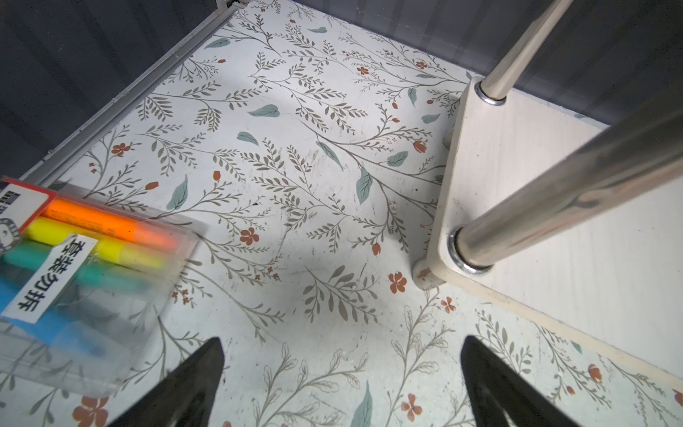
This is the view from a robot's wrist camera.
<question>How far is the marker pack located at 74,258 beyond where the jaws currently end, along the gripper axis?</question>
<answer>about 6.5 centimeters</answer>
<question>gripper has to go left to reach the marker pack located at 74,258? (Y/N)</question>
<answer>Y</answer>
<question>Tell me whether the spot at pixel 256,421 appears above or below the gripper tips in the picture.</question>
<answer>below</answer>
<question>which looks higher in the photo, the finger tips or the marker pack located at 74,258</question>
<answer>the marker pack located at 74,258</answer>
